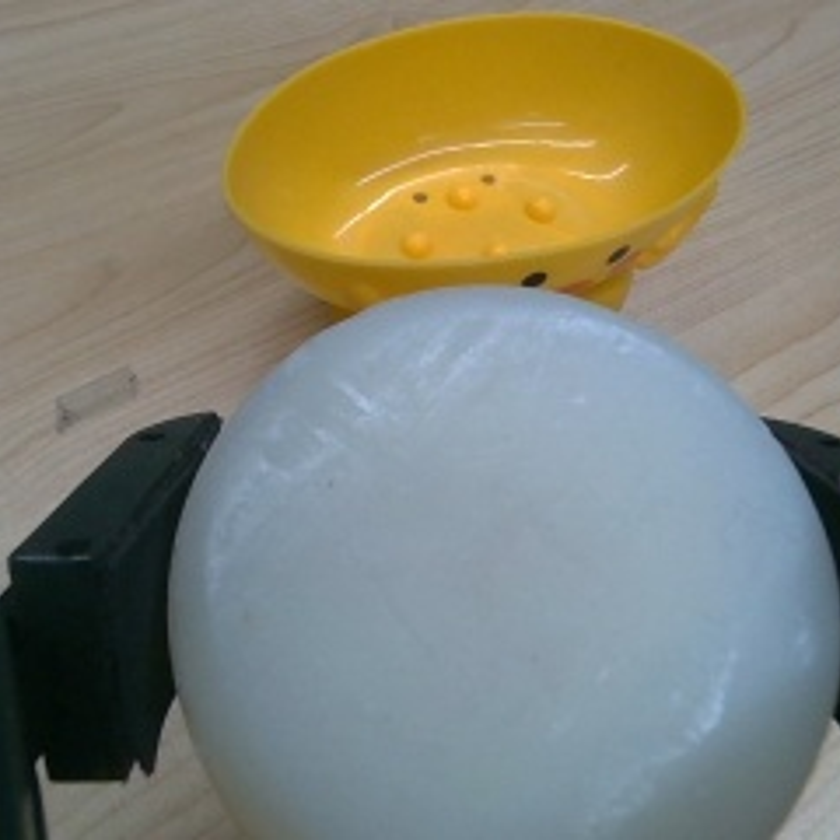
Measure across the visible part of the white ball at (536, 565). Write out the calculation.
True size ≈ 6.4 cm
Edge pixels: (176, 565), (831, 565)
Size in pixels = 831 − 176 = 655 px
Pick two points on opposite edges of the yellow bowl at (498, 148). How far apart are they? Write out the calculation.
True size ≈ 11.4 cm
Edge pixels: (228, 165), (725, 158)
Size in pixels = √((725 − 228)² + (165 − 158)²) = 497 px
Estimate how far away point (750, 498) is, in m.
0.073
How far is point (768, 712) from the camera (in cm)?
6.6
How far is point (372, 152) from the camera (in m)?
0.195
